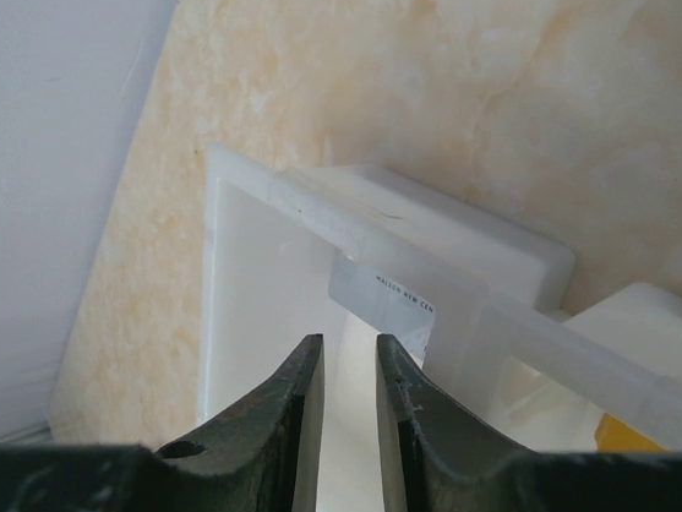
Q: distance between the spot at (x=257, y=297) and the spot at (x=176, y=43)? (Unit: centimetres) ~21.9 cm
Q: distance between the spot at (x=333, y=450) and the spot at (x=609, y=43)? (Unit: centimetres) ~21.9 cm
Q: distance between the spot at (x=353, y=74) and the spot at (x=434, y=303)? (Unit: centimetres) ~14.9 cm
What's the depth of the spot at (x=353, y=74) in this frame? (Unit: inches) ~9.5 in
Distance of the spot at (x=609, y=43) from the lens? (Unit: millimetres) ~158 mm
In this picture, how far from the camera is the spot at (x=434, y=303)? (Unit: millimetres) ~126 mm
